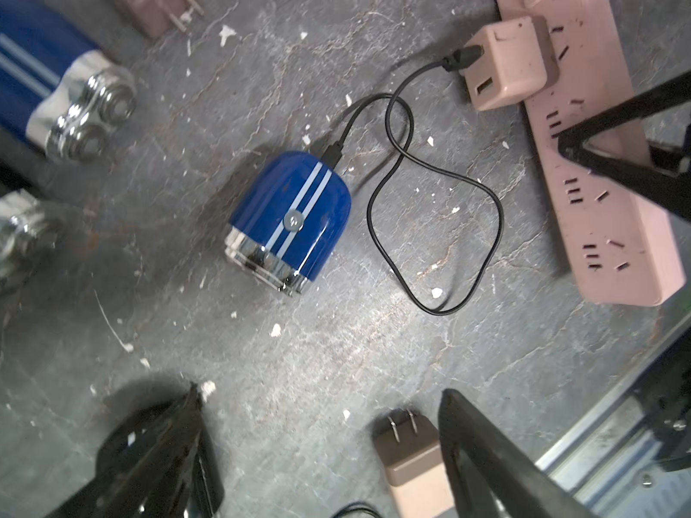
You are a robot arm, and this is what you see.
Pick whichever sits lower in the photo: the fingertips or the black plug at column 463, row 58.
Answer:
The fingertips
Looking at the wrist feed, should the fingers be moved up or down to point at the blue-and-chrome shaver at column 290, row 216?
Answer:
Up
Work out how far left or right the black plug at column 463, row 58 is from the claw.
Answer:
Right: 0.085 m
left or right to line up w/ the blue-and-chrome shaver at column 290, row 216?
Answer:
Left
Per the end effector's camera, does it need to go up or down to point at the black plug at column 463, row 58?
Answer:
Up
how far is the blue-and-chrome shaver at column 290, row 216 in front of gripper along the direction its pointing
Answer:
Approx. 0.076 m
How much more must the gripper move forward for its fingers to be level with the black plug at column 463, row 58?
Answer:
Approx. 0.136 m
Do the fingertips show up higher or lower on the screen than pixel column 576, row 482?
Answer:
Higher
